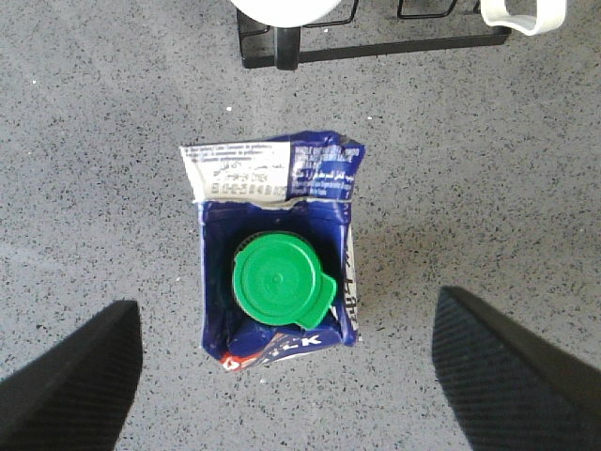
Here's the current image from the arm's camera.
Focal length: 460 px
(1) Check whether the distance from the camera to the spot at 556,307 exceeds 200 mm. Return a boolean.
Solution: true
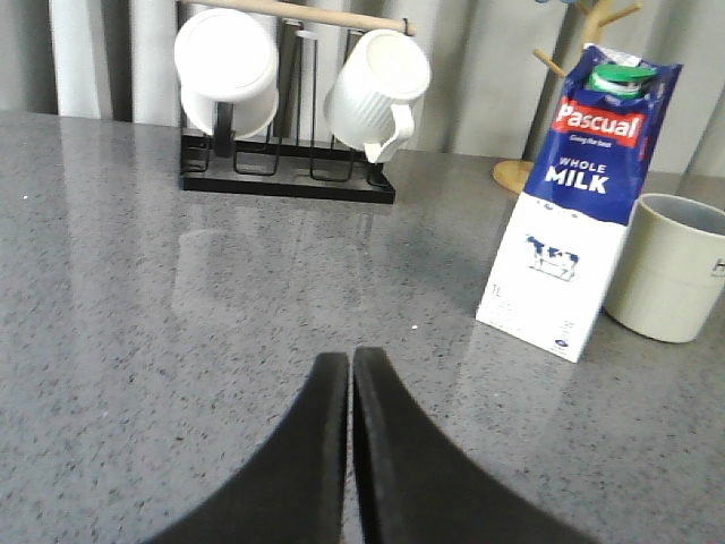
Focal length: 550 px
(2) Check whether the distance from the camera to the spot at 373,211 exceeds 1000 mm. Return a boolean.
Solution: false
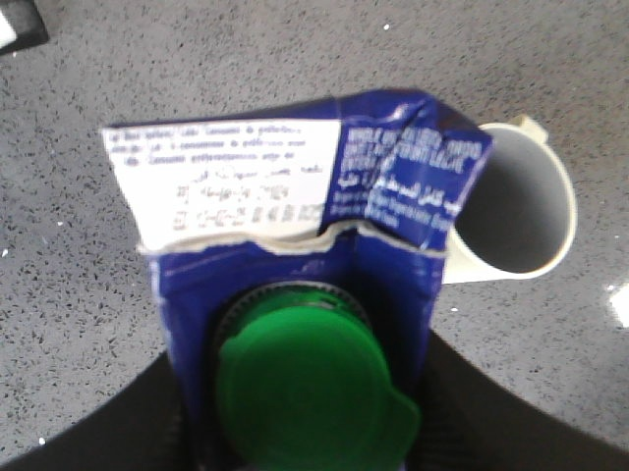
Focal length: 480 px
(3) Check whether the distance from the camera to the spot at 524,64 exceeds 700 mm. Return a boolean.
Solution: false
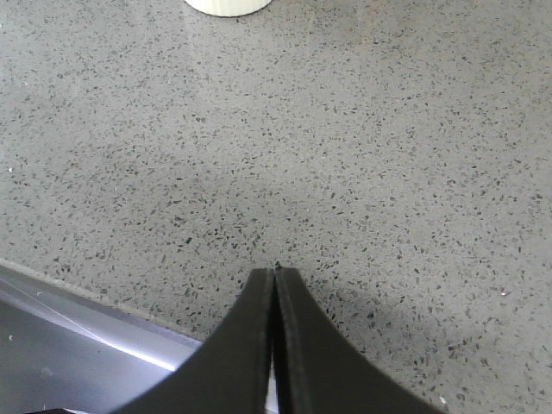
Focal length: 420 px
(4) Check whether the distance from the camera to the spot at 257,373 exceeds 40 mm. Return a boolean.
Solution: true
